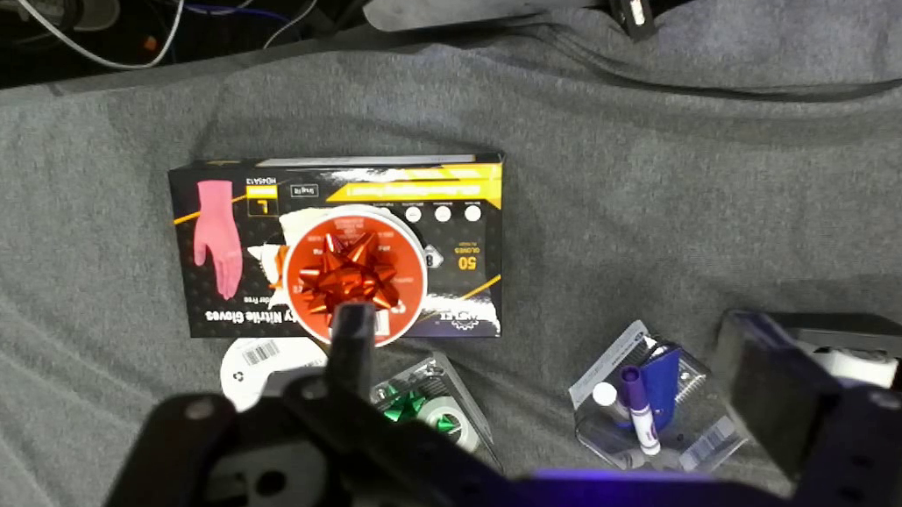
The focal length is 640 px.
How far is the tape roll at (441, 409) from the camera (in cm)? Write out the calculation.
Physical size ~ 5.3 cm
Edges: (426, 402), (480, 438)
Size in pixels = sqrt((480 - 426)**2 + (438 - 402)**2) = 65 px
Distance = focal length * physical size / size in pixels = 640 * 5.3 / 65 = 52.2 cm
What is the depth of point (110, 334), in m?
0.560
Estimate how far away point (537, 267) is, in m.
0.521
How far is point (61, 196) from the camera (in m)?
0.527
